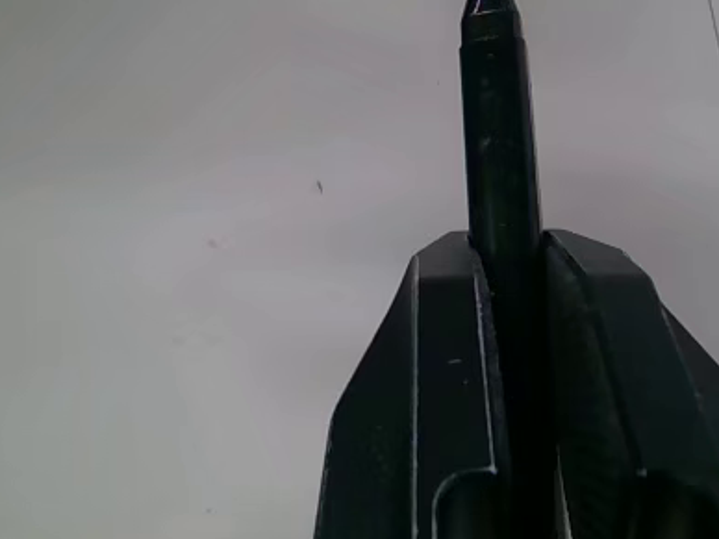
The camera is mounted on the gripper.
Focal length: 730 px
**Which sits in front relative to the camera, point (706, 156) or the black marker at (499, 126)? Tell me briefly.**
I'd say the black marker at (499, 126).

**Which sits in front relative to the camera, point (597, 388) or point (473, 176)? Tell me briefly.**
I'd say point (597, 388).

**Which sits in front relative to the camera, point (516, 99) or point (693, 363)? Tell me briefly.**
I'd say point (693, 363).

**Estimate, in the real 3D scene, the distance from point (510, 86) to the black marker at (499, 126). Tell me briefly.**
The distance is about 0.7 cm.

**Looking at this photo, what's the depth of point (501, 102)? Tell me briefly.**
9.6 cm from the camera.

